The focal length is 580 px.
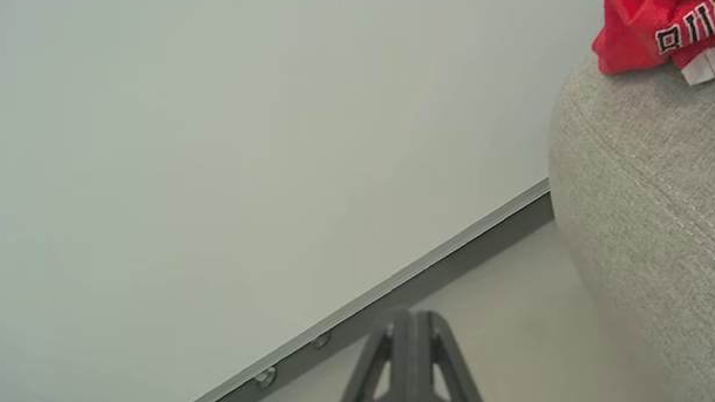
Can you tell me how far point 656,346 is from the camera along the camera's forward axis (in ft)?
0.875

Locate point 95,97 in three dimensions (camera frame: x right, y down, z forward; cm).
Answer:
(-26.3, -10.2, 60.8)

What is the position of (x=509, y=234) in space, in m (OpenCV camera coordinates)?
(0.212, 0.048, 0.794)

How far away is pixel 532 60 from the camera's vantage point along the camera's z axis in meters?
0.646

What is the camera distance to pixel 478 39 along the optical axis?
62.8 cm

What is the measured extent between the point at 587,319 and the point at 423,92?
1.026 ft

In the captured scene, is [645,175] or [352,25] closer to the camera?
[645,175]

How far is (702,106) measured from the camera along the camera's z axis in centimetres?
25.9

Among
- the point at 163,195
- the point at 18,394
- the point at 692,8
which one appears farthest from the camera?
the point at 18,394

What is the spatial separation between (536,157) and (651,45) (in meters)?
0.452

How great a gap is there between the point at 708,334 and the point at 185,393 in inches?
29.37

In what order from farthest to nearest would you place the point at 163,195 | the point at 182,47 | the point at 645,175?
the point at 163,195
the point at 182,47
the point at 645,175

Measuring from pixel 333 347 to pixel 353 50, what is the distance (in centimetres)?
44.5

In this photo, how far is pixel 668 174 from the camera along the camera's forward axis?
0.261 metres

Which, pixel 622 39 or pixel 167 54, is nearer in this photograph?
pixel 622 39

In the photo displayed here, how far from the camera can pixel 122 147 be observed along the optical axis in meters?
0.635

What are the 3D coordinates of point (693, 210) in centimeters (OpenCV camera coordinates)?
(14.4, 0.4, 24.0)

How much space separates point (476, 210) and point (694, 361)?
500 mm

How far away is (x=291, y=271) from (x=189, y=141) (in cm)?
20.5

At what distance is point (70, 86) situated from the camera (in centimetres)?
60.0

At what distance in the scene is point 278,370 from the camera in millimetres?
899

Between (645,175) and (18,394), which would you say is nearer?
(645,175)

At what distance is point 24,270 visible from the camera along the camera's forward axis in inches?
27.11
